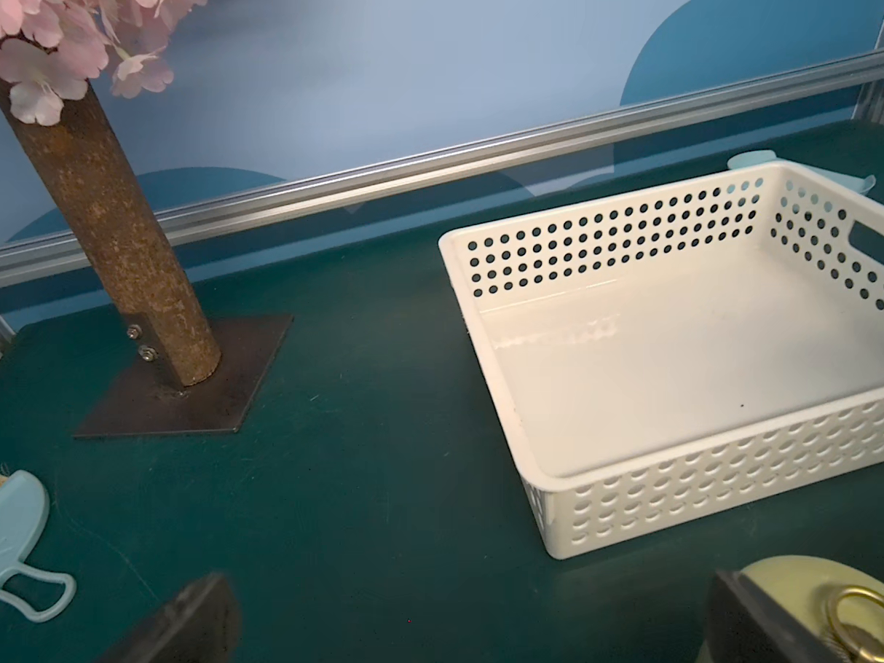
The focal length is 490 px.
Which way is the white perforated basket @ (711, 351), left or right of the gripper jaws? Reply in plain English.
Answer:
Easy: right.
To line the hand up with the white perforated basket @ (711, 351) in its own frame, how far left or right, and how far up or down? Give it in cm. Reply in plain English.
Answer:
It's 18.6 cm to the right and 11.3 cm down in the gripper's frame.
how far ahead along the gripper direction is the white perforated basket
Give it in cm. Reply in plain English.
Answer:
Still 26.1 cm.
